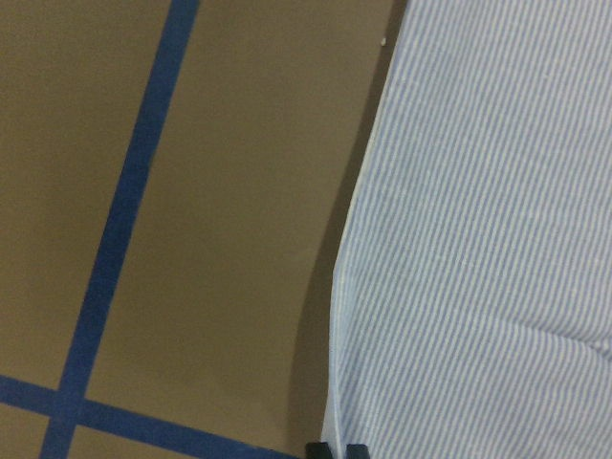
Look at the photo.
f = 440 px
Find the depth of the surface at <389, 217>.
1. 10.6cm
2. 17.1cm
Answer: 2
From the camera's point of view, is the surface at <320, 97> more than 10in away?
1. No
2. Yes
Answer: 1
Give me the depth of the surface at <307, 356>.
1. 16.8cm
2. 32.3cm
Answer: 1
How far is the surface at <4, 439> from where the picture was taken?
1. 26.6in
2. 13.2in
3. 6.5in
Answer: 3
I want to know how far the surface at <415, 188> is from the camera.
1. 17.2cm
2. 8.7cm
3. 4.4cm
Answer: 1
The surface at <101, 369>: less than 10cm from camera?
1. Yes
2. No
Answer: 2
